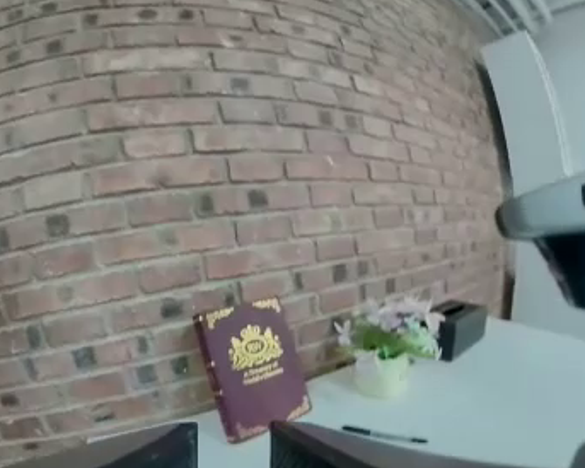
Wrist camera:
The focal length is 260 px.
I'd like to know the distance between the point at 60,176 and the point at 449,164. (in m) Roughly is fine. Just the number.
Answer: 1.09
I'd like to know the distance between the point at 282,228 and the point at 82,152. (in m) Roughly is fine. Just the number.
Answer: 0.39
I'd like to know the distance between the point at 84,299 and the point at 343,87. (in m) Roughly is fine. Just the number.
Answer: 0.74
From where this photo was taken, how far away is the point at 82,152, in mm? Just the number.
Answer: 342
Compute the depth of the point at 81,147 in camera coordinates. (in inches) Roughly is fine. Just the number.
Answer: 13
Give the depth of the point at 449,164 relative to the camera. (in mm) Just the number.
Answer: 891
